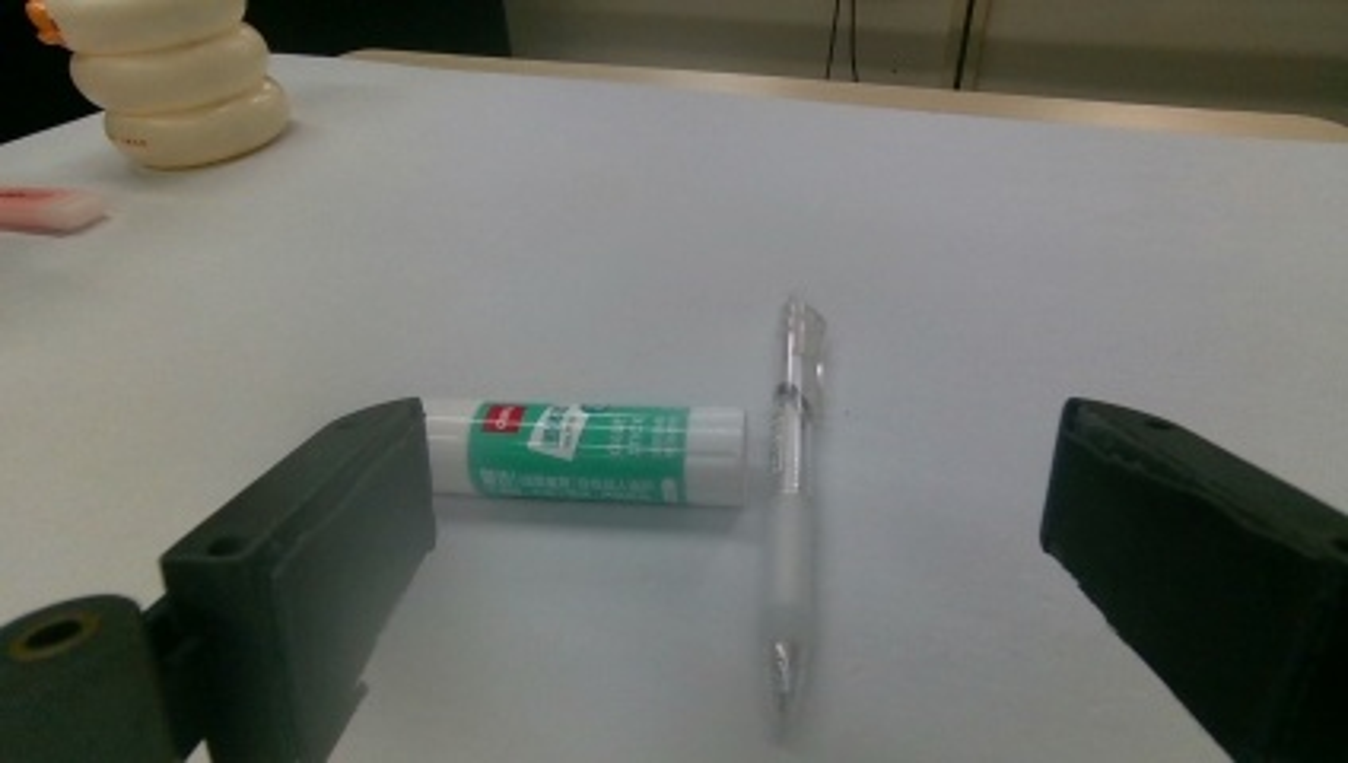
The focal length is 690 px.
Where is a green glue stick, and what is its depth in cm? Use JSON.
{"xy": [554, 453], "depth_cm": 17.5}
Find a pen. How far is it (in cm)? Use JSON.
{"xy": [799, 402], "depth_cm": 20.8}
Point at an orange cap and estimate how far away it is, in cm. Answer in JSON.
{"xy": [49, 33], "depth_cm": 36.5}
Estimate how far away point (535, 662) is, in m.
0.153
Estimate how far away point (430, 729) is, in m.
0.144
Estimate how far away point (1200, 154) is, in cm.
31.3
